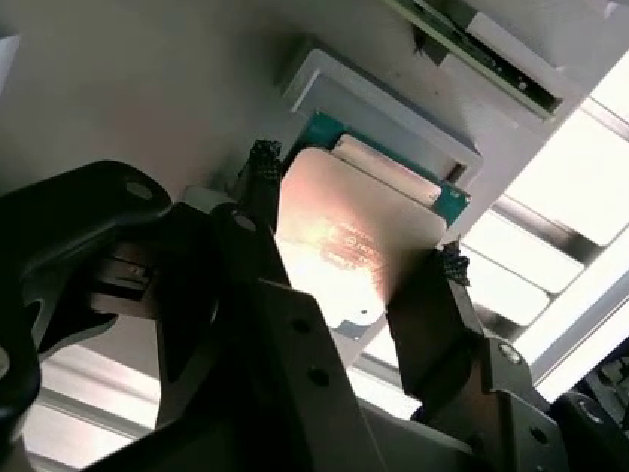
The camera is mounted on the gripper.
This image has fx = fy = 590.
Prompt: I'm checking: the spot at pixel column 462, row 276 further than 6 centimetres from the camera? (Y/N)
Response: Y

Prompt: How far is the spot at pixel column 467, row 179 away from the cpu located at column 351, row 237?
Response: It's about 4.5 centimetres.

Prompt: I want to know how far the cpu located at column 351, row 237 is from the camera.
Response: 14.6 centimetres, roughly.

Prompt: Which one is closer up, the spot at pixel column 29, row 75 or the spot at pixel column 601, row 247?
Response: The nearer one is the spot at pixel column 29, row 75.

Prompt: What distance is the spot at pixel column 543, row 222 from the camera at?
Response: The spot at pixel column 543, row 222 sits about 20.0 centimetres away.

